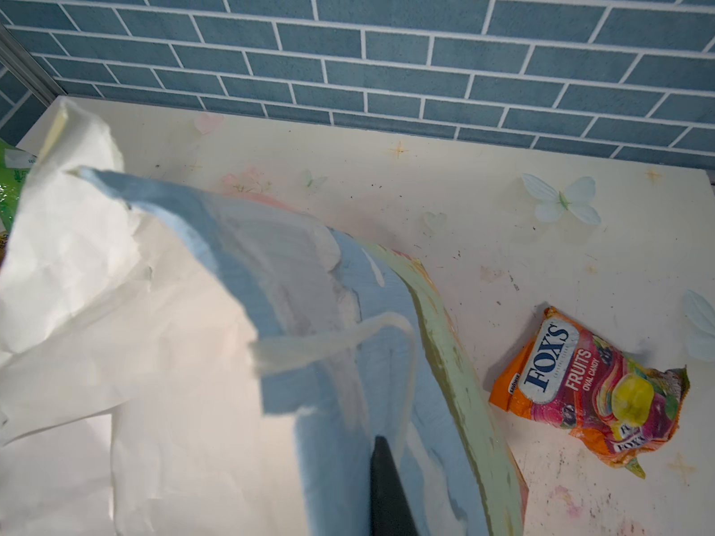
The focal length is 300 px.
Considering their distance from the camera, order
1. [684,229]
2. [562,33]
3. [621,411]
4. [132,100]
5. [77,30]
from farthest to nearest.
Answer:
[132,100] > [77,30] > [684,229] > [562,33] > [621,411]

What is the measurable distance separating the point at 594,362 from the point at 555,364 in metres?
0.04

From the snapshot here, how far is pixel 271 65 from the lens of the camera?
0.48 metres

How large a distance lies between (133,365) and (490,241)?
0.41 meters

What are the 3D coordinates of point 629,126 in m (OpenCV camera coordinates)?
(0.399, -0.193, 0.440)

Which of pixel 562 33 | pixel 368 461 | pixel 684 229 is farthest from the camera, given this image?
pixel 684 229

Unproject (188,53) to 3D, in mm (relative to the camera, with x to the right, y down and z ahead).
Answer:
(-269, -318, 496)

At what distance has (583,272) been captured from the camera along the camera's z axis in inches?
15.42

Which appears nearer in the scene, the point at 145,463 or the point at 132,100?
the point at 145,463

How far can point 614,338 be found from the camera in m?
0.35

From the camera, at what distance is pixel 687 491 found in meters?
0.29

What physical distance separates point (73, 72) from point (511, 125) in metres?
0.78

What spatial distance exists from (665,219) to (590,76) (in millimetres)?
215

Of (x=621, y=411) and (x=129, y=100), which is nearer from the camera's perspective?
(x=621, y=411)

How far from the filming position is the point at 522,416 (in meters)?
0.30

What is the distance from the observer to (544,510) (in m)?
0.29

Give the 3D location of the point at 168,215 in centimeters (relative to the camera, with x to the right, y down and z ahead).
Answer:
(-4.0, -1.0, 6.5)

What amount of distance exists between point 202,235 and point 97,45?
27.32 inches

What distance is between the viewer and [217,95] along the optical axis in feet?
1.81

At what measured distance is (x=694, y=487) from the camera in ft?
0.95

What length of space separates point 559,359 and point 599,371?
0.112 feet

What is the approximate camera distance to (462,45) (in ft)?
1.31

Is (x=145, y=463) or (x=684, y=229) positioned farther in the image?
(x=684, y=229)
